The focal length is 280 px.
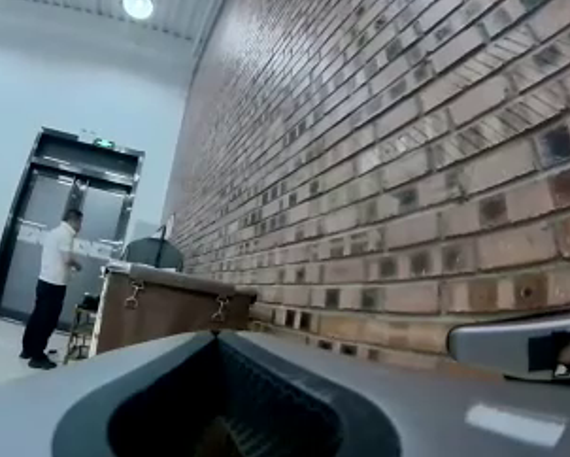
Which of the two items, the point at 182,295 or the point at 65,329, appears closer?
the point at 182,295

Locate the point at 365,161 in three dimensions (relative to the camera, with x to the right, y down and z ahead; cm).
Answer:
(19.1, -15.3, 66.9)

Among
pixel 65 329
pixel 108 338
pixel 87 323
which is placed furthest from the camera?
pixel 65 329

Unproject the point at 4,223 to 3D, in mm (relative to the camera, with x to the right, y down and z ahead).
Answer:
(-3978, 36, 2849)

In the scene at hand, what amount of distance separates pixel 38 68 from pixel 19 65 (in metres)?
0.38

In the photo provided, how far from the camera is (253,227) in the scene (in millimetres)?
1139

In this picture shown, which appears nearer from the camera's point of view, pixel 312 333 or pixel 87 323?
pixel 312 333

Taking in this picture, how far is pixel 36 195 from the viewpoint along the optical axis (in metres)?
3.25

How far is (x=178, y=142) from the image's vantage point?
14.146 feet

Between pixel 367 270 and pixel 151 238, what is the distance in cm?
184.4

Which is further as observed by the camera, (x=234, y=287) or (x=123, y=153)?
(x=123, y=153)

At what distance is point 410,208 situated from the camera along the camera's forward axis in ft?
1.78

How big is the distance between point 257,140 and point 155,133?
3868mm

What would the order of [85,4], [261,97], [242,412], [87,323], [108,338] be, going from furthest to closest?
[85,4] > [87,323] > [261,97] > [108,338] > [242,412]

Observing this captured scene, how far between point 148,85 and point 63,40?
1927 millimetres

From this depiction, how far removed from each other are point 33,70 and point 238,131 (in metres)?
4.74

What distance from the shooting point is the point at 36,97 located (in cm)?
320.2

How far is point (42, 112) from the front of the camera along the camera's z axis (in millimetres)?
3261

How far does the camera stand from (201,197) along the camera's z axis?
2056mm

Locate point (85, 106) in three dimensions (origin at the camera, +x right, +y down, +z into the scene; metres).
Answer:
(-3.242, -2.035, 3.684)

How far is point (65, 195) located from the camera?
3505 mm

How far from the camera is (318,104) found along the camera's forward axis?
0.88m

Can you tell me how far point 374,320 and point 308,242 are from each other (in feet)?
1.00
